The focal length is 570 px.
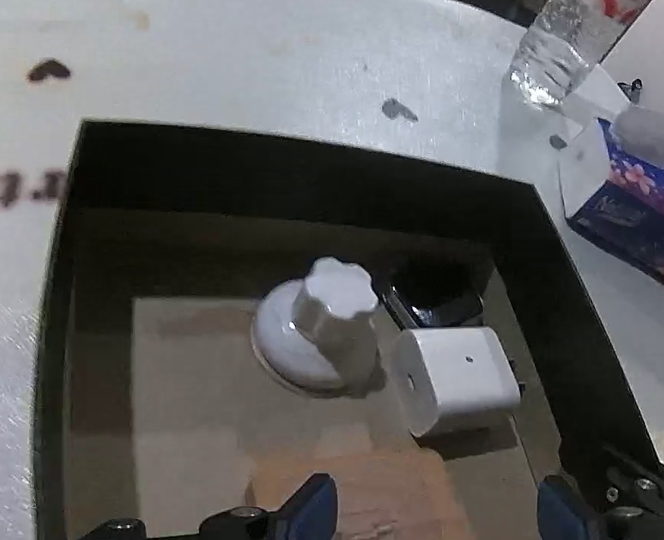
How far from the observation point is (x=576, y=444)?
0.20m

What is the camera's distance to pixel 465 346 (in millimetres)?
224

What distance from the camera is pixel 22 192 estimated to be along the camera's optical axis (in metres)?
0.24

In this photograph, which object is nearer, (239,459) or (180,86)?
(239,459)

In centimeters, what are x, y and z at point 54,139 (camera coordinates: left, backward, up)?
(14.5, -26.4, 7.0)

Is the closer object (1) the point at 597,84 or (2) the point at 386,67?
(2) the point at 386,67

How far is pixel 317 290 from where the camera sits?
0.21 metres

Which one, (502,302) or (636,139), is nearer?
(502,302)

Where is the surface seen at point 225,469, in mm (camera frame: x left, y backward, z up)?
(39, -189, -68)

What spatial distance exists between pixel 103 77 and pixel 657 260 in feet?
1.27

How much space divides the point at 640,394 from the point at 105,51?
1.267ft

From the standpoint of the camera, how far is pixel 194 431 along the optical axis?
0.19 meters

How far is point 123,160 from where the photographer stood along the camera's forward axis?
198 mm

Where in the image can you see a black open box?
(561, 250)

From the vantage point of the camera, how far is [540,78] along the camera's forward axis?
46.4 centimetres

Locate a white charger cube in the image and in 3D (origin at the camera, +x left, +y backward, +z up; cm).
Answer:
(458, 383), at (-4.9, -21.1, -4.4)

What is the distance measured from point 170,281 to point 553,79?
0.39 metres

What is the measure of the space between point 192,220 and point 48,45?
0.20 metres

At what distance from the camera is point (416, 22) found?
496 millimetres

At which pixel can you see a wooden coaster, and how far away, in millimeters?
(402, 529), 177 millimeters
